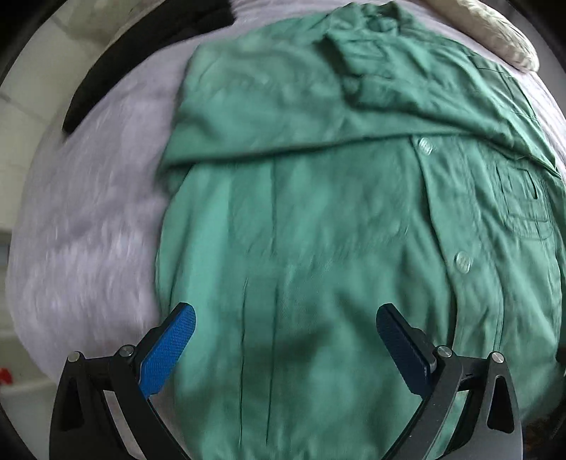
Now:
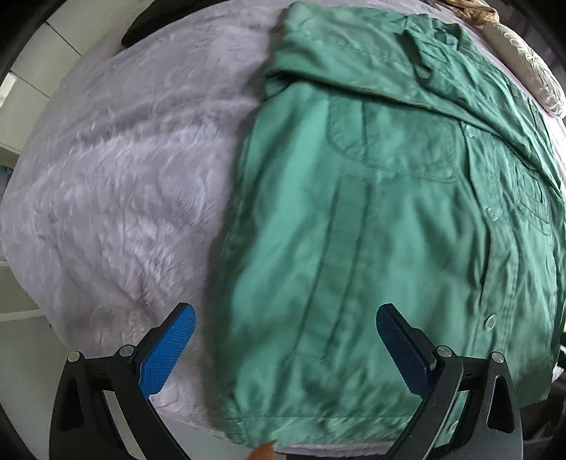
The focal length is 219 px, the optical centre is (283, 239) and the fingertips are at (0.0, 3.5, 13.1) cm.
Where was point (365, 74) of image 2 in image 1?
[273, 122]
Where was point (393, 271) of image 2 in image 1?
[318, 374]
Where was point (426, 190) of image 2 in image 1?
[356, 271]
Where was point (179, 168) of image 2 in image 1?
[119, 289]
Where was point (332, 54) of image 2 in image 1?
[232, 109]
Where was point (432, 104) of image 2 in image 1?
[365, 130]
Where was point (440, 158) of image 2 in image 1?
[383, 208]
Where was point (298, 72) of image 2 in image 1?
[190, 156]
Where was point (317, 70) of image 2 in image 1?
[212, 146]
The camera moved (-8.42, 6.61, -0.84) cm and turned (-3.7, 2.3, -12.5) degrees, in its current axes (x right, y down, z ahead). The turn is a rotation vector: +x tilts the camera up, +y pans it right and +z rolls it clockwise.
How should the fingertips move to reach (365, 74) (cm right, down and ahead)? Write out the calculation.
Match in image 1: (273, 122)
Lens distortion: too large to triangulate
Depth ≈ 17.7 cm
Right of the camera ≈ 9.0 cm
Down from the camera ≈ -18.1 cm
Offset = (right, down, depth) - fingertips = (9.0, -18.1, 17.7) - (0.0, 3.5, 13.1) = (9.0, -21.6, 4.6) cm
Between the fingers? no
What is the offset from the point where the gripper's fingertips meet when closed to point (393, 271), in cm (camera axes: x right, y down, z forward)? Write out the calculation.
Match in image 1: (318, 374)
Lens distortion: too large to triangulate
Depth ≈ 15.0 cm
Right of the camera ≈ 8.4 cm
Down from the camera ≈ 2.4 cm
Offset = (right, down, depth) - fingertips = (8.4, 2.4, 15.0) - (0.0, 3.5, 13.1) = (8.4, -1.1, 1.9) cm
Between the fingers? no
